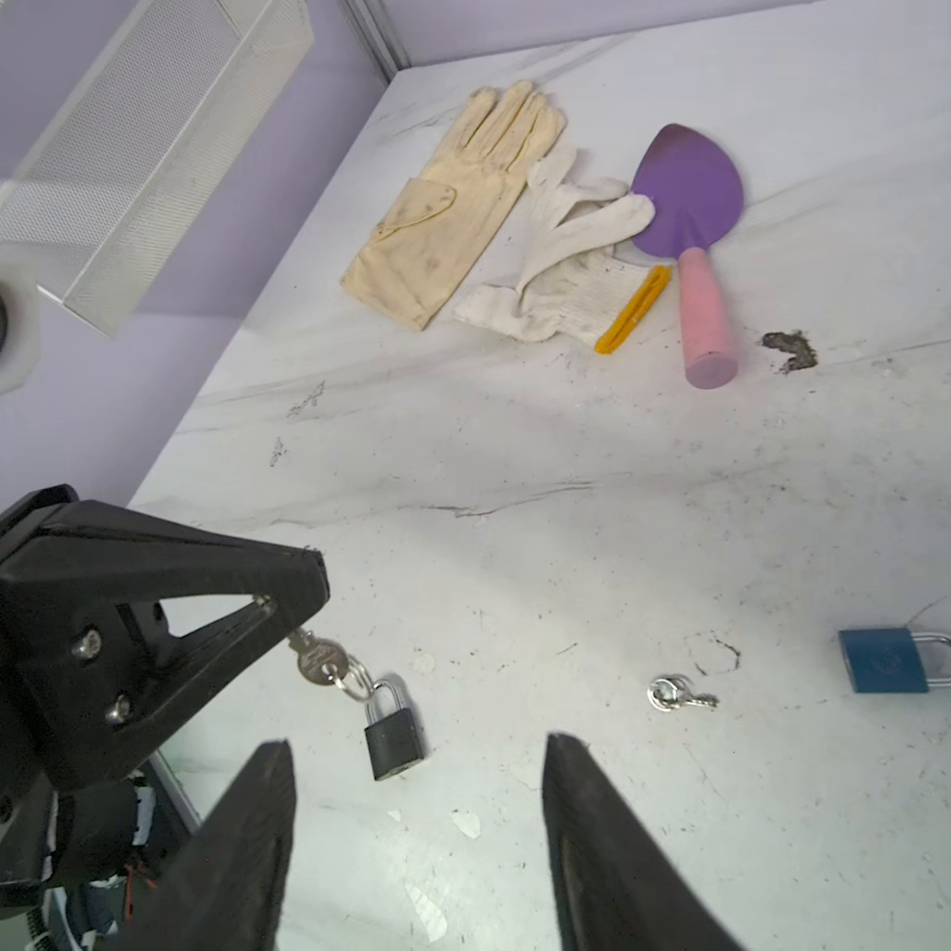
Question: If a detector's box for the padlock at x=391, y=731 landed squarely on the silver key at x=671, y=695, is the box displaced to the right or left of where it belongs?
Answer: right

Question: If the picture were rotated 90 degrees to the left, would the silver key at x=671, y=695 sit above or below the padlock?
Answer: above

